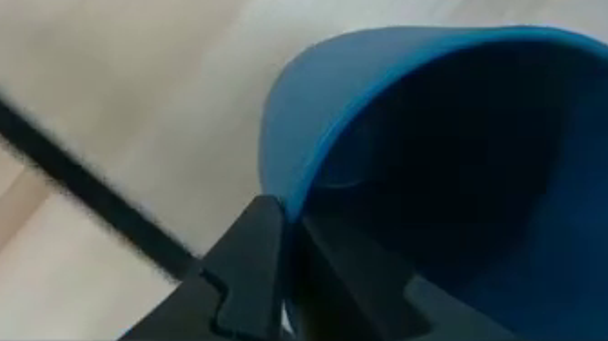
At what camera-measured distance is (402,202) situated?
181 mm

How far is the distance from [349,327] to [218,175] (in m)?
0.140

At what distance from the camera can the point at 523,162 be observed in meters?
0.154

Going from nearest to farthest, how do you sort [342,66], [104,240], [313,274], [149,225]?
[313,274], [342,66], [149,225], [104,240]

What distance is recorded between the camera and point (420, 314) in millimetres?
67

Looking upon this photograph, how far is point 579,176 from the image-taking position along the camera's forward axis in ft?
0.460

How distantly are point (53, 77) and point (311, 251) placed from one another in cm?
13.9

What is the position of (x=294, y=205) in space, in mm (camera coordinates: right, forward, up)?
(-2, 97, -6)

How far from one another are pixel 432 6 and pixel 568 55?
97mm

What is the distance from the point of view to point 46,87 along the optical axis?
0.188 metres

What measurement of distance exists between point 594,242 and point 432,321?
8.5 cm

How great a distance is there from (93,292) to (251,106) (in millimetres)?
208

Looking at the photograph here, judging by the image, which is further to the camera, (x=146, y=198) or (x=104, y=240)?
(x=104, y=240)

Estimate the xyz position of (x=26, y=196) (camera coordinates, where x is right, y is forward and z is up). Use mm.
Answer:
(-164, 332, -16)

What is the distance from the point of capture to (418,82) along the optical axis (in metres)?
0.171

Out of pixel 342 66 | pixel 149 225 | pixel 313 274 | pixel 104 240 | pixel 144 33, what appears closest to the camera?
pixel 313 274

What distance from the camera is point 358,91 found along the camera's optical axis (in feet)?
0.326

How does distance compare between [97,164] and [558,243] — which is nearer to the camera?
[558,243]

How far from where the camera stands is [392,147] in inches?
7.30

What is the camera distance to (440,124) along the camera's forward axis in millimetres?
174

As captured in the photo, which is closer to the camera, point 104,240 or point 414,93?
point 414,93

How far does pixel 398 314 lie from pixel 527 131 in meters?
0.098

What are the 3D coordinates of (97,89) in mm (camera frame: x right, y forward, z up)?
(-70, 191, 27)
